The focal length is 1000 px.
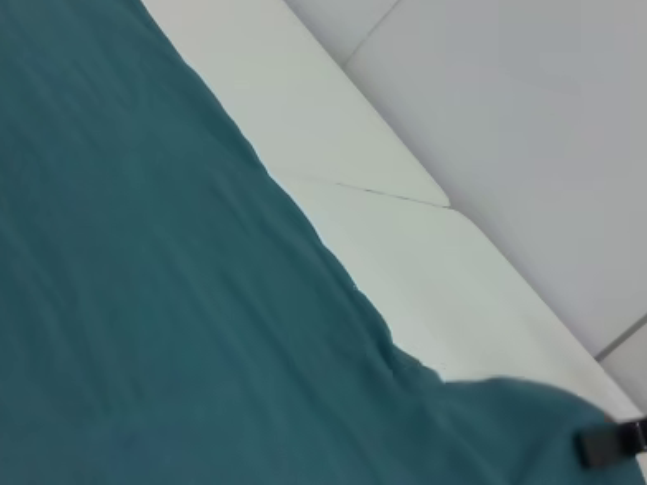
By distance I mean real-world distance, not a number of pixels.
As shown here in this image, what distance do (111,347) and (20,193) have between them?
3.34 inches

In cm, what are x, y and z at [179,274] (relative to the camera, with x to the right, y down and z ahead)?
(-6.7, 1.5, 46.7)

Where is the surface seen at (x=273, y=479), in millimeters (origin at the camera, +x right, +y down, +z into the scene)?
(-20, 95, 401)

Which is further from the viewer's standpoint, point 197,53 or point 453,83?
point 453,83

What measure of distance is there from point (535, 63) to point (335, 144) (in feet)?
0.710

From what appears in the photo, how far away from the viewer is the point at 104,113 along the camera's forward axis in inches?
21.26

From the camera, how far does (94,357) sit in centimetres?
37.7

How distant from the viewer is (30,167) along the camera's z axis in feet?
1.460

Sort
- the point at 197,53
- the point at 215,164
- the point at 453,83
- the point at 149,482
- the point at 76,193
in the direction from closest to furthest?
the point at 149,482
the point at 76,193
the point at 215,164
the point at 197,53
the point at 453,83

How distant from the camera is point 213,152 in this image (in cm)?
60.2

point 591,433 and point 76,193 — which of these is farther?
point 591,433

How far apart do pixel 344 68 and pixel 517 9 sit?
18.4cm

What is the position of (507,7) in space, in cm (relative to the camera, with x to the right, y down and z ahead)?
(16.3, -21.0, 90.8)

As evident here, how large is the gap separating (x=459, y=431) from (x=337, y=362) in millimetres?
77

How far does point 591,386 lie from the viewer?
31.51 inches

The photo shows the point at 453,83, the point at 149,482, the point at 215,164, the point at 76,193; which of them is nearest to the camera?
the point at 149,482

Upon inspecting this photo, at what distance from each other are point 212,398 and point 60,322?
0.072m

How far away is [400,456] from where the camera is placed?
486 millimetres

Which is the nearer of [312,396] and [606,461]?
[312,396]

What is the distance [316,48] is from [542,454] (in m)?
0.531

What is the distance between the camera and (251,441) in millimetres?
410

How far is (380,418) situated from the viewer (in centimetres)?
50.1

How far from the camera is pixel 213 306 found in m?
0.468
